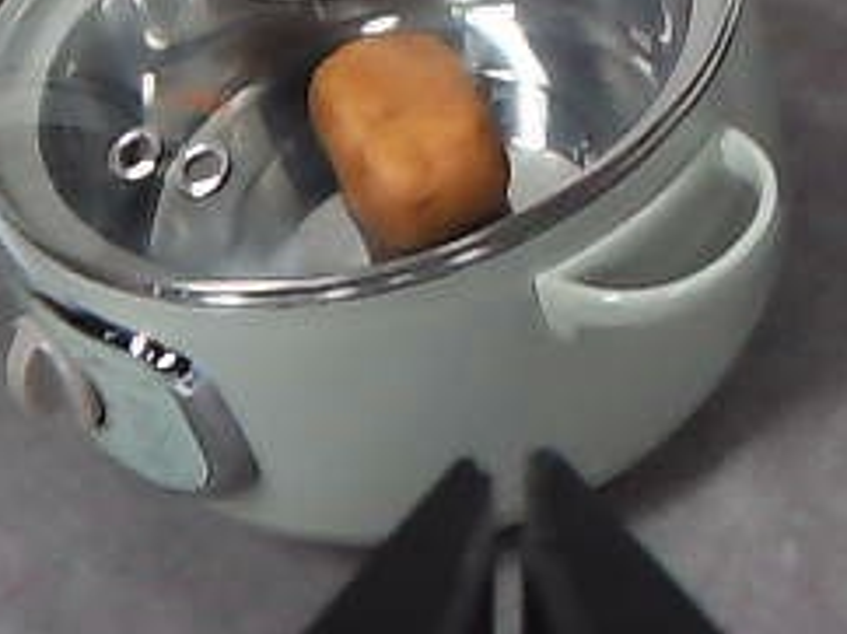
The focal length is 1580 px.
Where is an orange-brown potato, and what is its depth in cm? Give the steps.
Pixel: (407, 131)
Edges: (339, 167), (483, 104)
Size in the image = sqrt((483 - 339)^2 + (167 - 104)^2) = 157 px
Actual size: about 5.0 cm
Depth = focal length * actual size / size in the image = 1580 * 5.0 / 157 = 50.3 cm
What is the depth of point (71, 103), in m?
0.51
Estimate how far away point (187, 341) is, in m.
0.42
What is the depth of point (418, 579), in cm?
10.2
